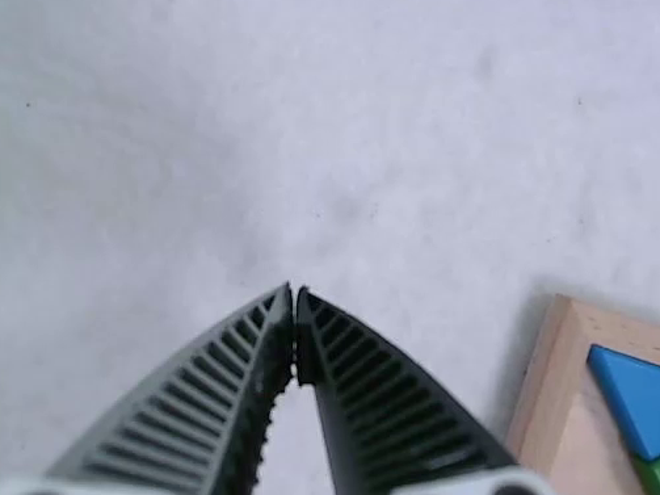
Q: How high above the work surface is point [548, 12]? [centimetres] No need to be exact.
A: 0 cm
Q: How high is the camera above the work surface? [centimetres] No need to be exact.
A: 15 cm
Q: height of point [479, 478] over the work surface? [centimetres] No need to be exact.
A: 8 cm
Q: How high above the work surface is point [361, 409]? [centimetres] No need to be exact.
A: 6 cm
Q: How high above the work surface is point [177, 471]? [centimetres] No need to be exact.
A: 7 cm
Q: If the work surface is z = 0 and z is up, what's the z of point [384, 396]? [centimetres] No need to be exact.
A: 6 cm
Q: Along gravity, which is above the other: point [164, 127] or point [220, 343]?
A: point [220, 343]
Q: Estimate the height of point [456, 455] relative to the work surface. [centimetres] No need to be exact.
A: 7 cm
